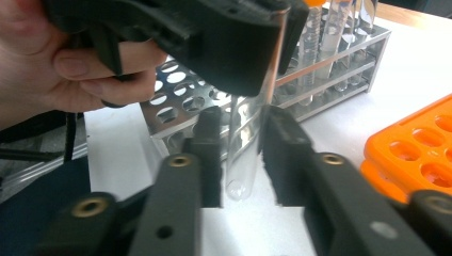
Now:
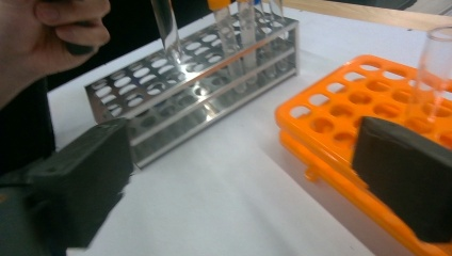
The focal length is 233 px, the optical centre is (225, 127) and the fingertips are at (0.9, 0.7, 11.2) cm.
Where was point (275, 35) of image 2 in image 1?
[360, 46]
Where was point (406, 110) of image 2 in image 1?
out of view
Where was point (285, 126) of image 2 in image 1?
[378, 160]
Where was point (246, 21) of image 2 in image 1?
[334, 25]
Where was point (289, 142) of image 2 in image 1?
[371, 175]
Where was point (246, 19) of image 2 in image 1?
[334, 23]
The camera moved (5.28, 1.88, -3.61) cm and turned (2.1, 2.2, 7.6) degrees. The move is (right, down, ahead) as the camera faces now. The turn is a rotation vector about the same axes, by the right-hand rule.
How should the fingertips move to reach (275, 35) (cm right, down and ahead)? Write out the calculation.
Same point in image 1: (360, 46)
Lens distortion: small
Without the rotation = (360, 46) rotated by (-2.1, -2.2, -7.6) degrees = (336, 41)
Disparity in x = 336 − 275 = 61 px
Pixels from centre = 336 − 225 = 111 px
Depth = (focal length × move right − pixels from centre × move ahead) ÷ disparity = (233 × 5.28 − 111 × (-3.61)) ÷ 61 = (1230.24 − (-400.71)) ÷ 61 = 1630.95 ÷ 61 = 26.7 cm
Right of the camera = (x − centre x) × depth ÷ focal length = (275 − 225) × 26.7 ÷ 233 = 5.7 cm
Down from the camera = (y − centre y) × depth ÷ focal length = (35 − 127) × 26.7 ÷ 233 = -10.5 cm
From the fingertips = (right, down, depth) − fingertips = (5.7, -10.5, 26.7) − (0.9, 0.7, 11.2) = (4.8, -11.2, 15.5) cm
Between the fingers? no
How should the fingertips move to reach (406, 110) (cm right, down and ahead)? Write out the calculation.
Same point in image 1: out of view, so can't triangulate
Estimated depth ≈ 16.5 cm
Right of the camera ≈ 13.0 cm
Down from the camera ≈ -1.3 cm
From the fingertips = (right, down, depth) − fingertips = (13.0, -1.3, 16.5) − (0.9, 0.7, 11.2) = (12.1, -2.0, 5.3) cm
Between the fingers? no
